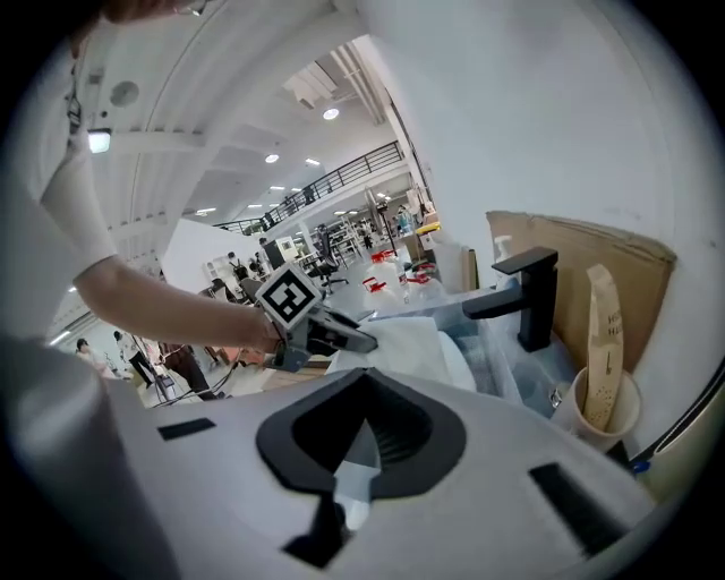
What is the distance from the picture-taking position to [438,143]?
2.694ft

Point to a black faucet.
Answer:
[527,293]

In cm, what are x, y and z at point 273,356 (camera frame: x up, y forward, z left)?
(-11.6, 24.0, 14.4)

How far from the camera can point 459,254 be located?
1.111 meters

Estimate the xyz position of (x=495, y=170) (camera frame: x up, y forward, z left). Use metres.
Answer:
(0.334, 0.372, -0.388)

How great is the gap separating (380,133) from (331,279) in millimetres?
5429

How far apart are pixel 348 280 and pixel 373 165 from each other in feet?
15.140

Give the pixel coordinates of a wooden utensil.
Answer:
(600,397)

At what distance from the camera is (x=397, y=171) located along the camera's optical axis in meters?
5.159

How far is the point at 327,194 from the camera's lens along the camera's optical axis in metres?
5.865

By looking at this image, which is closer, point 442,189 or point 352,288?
point 442,189

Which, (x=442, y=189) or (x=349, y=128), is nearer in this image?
(x=442, y=189)

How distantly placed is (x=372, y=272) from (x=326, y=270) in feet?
5.123

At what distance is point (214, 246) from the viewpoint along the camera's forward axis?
412.8 centimetres

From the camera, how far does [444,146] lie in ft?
2.456

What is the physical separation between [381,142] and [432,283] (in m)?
6.311

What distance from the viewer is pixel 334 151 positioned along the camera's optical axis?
5155mm

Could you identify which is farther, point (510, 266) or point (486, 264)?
point (486, 264)

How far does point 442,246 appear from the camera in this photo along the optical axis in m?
1.152

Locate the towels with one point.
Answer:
[415,344]
